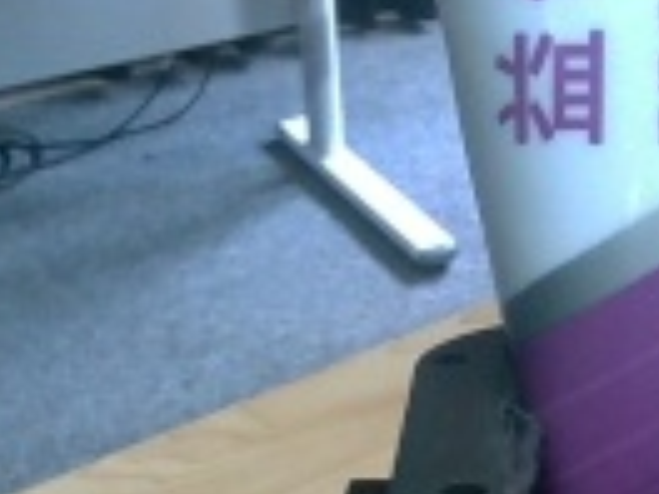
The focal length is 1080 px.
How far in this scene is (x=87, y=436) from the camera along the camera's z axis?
4.508 ft

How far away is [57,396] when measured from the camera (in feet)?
4.73

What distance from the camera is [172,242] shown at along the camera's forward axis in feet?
5.75

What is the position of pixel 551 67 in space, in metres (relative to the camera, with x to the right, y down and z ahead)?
(0.017, -0.014, 0.083)

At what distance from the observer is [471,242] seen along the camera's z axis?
171.6 cm

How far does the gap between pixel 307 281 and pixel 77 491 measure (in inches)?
47.91

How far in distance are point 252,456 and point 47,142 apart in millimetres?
1714

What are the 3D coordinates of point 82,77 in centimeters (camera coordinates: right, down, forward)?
(-46.5, -32.0, 226.7)

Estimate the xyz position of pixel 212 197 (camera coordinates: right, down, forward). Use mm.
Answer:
(-184, -77, 1863)

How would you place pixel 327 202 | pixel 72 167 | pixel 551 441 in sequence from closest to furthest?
1. pixel 551 441
2. pixel 327 202
3. pixel 72 167

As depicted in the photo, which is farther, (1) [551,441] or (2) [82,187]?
(2) [82,187]

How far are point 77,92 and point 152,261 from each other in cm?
66.1

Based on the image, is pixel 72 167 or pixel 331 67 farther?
pixel 72 167

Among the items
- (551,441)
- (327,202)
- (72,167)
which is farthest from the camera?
(72,167)

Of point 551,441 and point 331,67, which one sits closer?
point 551,441

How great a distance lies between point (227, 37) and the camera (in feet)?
5.75

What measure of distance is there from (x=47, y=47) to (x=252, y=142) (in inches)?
19.08

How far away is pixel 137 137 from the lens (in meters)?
2.06

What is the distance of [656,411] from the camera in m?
0.08

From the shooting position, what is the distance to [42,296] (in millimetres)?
1635

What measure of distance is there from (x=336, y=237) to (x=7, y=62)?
0.52 metres

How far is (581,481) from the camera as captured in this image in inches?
3.36
